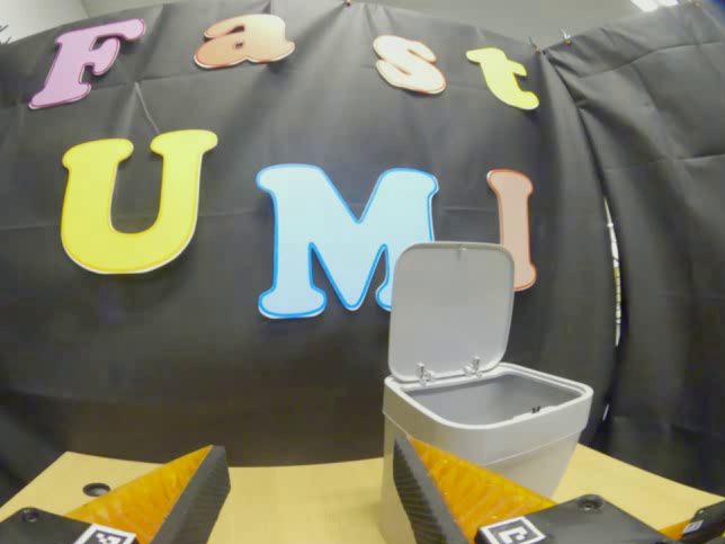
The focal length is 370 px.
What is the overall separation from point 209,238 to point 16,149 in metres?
0.600

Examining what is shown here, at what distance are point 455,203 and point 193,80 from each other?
719mm

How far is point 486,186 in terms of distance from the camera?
899 mm

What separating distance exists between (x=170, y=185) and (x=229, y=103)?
0.862 feet

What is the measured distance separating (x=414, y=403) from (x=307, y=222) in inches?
18.46

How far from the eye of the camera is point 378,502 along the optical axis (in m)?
0.527

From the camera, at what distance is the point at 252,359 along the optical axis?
666 millimetres

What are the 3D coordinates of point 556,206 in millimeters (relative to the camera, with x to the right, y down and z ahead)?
(603, -230, 980)

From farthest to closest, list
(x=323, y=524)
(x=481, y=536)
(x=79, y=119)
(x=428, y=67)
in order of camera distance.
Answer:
(x=428, y=67) > (x=79, y=119) > (x=323, y=524) > (x=481, y=536)

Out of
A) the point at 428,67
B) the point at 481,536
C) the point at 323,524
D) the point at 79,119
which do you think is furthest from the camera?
the point at 428,67

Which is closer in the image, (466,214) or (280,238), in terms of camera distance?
(280,238)

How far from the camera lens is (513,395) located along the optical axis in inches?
19.75

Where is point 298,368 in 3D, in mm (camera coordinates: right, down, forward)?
(-125, 222, 693)

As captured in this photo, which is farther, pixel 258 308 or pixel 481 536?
pixel 258 308

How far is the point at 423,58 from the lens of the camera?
88.8 cm

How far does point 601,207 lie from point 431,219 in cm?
69.1

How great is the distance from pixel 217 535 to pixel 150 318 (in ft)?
1.567

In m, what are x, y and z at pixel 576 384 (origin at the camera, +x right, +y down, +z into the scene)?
(0.283, 0.155, 0.384)

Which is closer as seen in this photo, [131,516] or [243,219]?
[131,516]

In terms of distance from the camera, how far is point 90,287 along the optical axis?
56.9 cm

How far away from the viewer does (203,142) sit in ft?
2.209

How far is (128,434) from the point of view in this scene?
563 mm

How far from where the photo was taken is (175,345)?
24.36 inches
